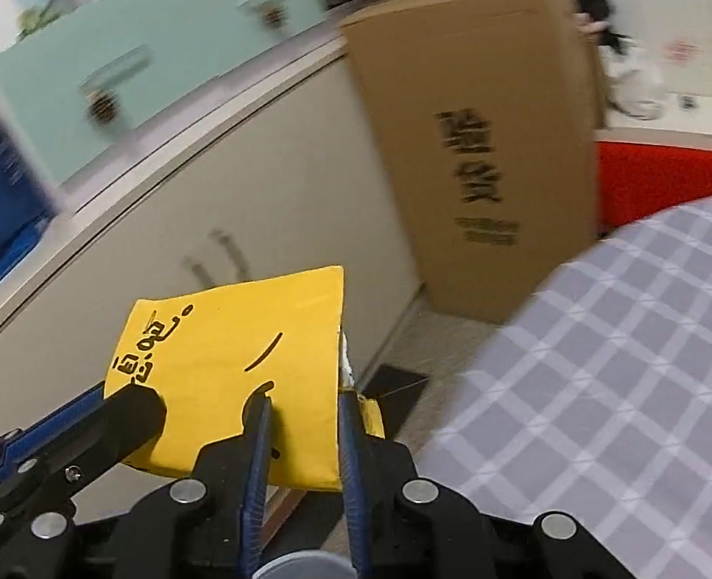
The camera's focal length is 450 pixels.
<question>Depth comparison between the spot at (433, 138) and the spot at (16, 344): which is farther?</question>
<answer>spot at (433, 138)</answer>
<question>Depth comparison between the spot at (246, 104) and the spot at (147, 220): which is farther?</question>
<answer>spot at (246, 104)</answer>
<question>Depth comparison between the spot at (569, 84) and the spot at (290, 37): which is farther?</question>
<answer>spot at (290, 37)</answer>
<question>I'm wondering how far the spot at (569, 84) is from the spot at (290, 37). (in centimeters) Number only.</question>
<answer>58.6</answer>
